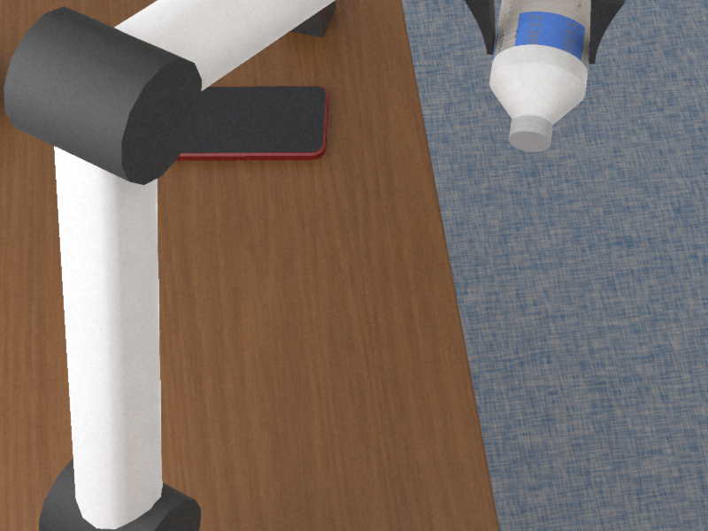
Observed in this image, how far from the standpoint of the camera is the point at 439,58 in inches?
104.54

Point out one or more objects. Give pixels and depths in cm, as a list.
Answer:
- phone [259, 124]: 155.5 cm

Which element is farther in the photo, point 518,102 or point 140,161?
point 518,102

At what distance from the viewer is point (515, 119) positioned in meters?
1.426

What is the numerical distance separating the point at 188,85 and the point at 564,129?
1656 millimetres

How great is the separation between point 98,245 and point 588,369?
4.604 feet

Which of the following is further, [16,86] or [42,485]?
[42,485]

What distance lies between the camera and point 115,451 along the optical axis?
1.085 metres

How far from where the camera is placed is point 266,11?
39.39 inches

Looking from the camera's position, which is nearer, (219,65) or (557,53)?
(219,65)

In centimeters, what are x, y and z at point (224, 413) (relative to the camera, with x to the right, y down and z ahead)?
(-9.0, 10.3, 139.3)

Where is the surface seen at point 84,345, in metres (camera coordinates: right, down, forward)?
(-0.139, 0.041, 1.036)

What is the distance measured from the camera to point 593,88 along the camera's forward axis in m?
2.609

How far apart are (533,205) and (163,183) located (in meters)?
1.023

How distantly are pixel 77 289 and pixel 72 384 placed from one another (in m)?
0.078

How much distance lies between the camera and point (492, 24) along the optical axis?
1.428 metres

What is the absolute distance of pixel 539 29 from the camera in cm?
142.7

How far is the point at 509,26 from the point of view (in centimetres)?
144.2
